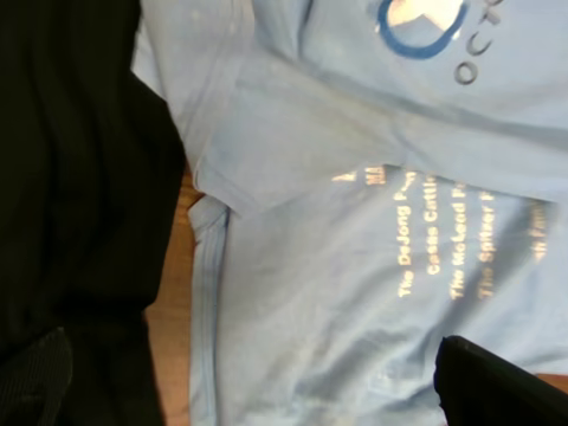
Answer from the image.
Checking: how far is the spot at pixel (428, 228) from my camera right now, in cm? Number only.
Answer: 28.2
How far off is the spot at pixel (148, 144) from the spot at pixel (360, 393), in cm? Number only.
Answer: 24.0
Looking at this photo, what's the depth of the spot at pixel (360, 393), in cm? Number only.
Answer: 29.9
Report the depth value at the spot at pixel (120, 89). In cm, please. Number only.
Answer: 22.6
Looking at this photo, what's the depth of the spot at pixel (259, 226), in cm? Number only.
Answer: 27.1
